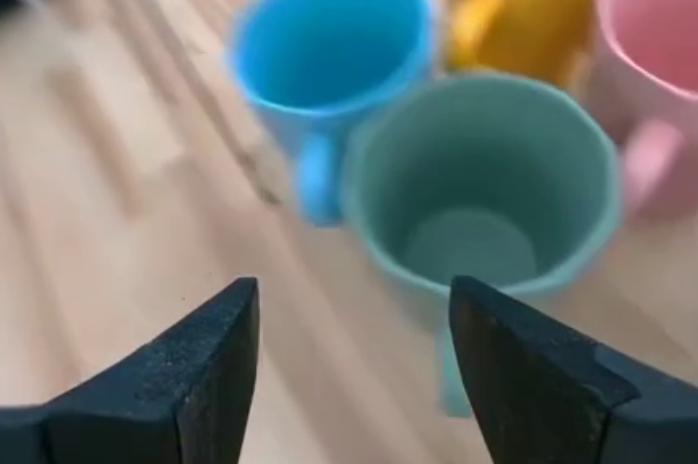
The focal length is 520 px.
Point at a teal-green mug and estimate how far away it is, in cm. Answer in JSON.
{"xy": [478, 187], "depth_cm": 23.9}
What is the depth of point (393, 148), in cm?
20.3
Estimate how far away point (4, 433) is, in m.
0.03
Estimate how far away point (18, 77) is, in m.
0.48
